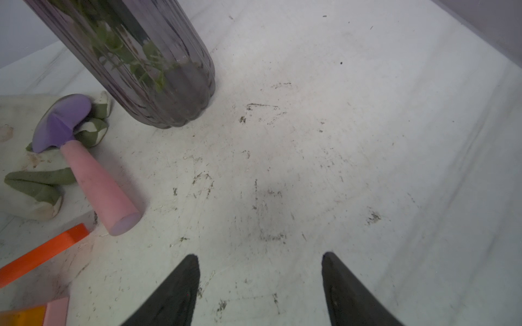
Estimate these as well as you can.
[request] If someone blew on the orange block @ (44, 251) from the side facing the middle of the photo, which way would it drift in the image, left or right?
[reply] Left.
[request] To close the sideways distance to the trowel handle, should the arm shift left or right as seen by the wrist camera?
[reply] Left.
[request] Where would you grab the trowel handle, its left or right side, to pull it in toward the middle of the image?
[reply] Right.
